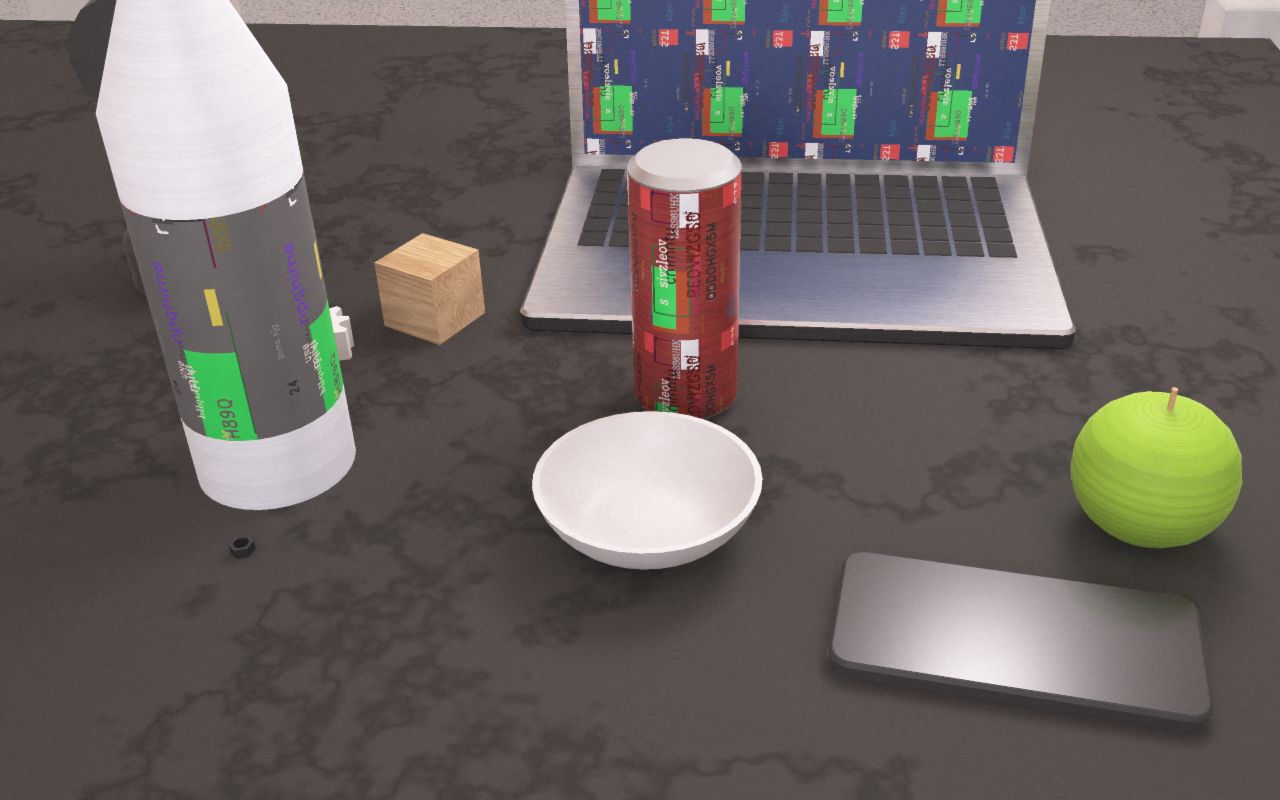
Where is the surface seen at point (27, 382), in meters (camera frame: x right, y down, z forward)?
(-0.333, -0.009, 0.695)

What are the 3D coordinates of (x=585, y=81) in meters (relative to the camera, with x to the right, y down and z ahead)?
(-0.036, -0.212, 0.853)

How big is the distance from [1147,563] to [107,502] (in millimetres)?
475

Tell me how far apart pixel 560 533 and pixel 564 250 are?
0.926ft

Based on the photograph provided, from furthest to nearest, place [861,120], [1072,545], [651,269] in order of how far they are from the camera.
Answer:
[861,120] → [651,269] → [1072,545]

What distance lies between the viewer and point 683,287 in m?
0.599

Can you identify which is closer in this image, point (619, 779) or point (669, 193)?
point (619, 779)

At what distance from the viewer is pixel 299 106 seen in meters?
1.020

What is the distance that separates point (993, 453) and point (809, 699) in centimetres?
18.7

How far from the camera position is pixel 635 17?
82.9 centimetres

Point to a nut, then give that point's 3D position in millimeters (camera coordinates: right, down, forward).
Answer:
[242,543], at (-179, 65, 576)

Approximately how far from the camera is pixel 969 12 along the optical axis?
0.804m

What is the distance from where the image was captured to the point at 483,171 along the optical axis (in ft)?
2.977

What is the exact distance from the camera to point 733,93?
846mm

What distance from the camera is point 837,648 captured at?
1.654 feet

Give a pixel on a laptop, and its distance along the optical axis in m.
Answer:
(830, 165), 0.863 m

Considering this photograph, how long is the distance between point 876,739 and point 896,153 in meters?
0.483

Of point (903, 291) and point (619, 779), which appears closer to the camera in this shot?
point (619, 779)

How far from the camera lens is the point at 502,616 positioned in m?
0.536
